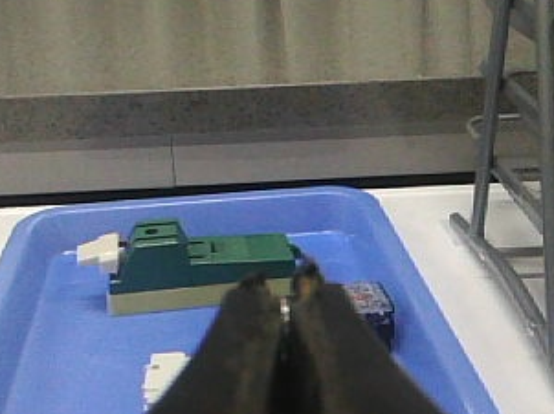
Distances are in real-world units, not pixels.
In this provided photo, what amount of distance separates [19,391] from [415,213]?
345 mm

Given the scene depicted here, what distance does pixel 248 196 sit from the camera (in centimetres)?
67.9

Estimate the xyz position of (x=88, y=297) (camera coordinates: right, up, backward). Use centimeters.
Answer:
(-12.4, -5.9, -59.9)

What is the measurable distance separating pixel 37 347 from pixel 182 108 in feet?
0.854

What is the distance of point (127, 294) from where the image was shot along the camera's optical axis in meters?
0.572

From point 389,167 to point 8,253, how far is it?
328 millimetres

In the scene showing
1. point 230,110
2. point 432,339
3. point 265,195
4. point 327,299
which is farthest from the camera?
point 230,110

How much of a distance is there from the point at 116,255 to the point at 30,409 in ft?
0.376

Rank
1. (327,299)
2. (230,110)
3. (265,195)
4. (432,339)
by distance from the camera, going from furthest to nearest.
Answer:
(230,110) → (265,195) → (432,339) → (327,299)

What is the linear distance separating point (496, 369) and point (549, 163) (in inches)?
4.87

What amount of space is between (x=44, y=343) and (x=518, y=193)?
0.304 metres

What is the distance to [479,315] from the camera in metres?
0.571

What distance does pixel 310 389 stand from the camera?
0.321 feet

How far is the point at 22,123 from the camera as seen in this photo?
737 mm

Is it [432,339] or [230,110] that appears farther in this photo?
[230,110]

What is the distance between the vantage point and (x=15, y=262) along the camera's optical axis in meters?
0.597

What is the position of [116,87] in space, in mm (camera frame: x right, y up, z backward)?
(-135, 101, -750)

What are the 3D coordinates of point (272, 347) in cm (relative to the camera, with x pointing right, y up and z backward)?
(-0.1, -1.6, -10.6)

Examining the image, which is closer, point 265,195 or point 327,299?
point 327,299

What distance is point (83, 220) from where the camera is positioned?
66.3cm

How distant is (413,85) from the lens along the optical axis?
29.05 inches

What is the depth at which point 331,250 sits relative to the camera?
0.656 meters
